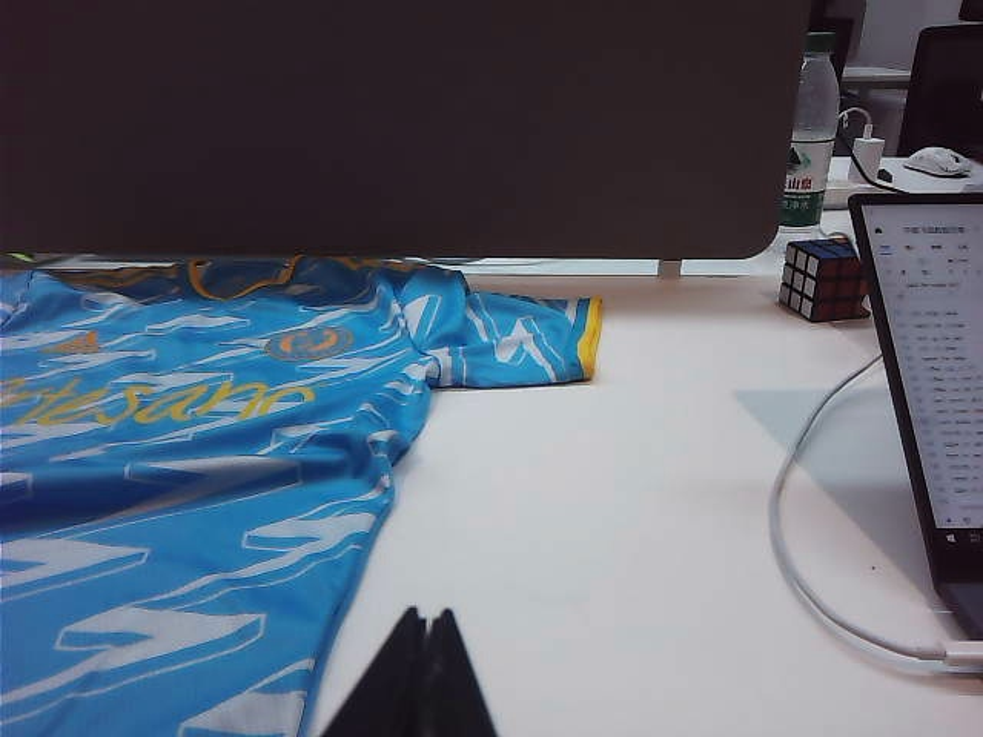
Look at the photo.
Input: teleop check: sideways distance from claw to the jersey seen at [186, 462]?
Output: Left by 6.9 in.
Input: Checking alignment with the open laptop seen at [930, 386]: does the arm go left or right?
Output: Right.
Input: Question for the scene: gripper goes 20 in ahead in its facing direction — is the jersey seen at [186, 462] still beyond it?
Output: Nope.
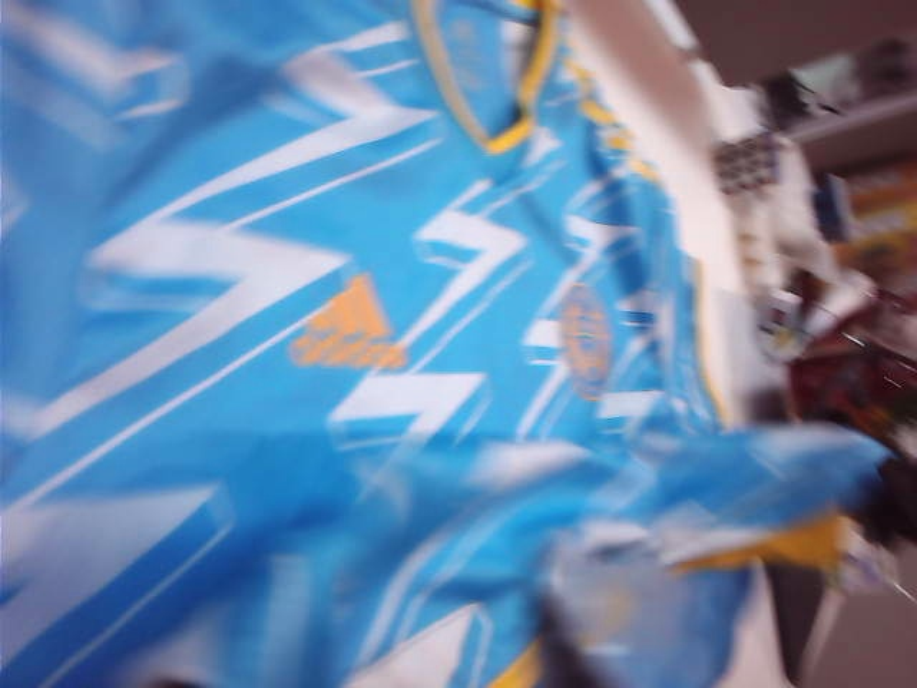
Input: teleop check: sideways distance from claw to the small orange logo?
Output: Left by 1.4 in.
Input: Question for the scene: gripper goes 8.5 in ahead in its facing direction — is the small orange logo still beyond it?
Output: Nope.
